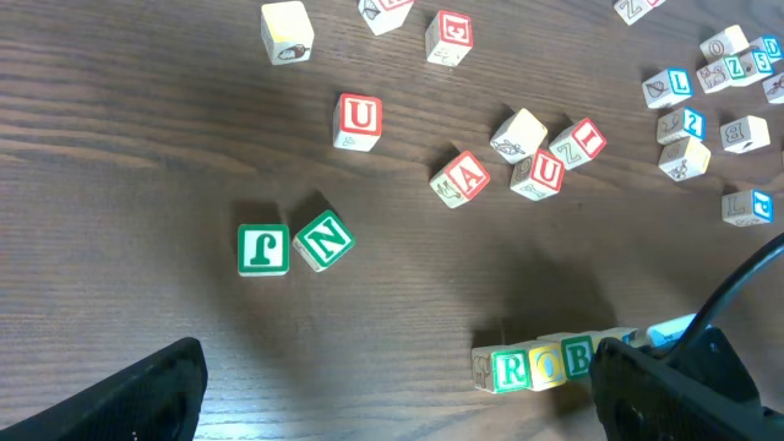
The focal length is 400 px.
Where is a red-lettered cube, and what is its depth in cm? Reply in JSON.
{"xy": [358, 118], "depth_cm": 28.6}
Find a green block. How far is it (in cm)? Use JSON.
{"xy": [262, 239], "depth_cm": 24.9}
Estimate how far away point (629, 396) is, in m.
0.077
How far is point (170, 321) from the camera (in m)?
0.250
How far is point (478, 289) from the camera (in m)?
0.324
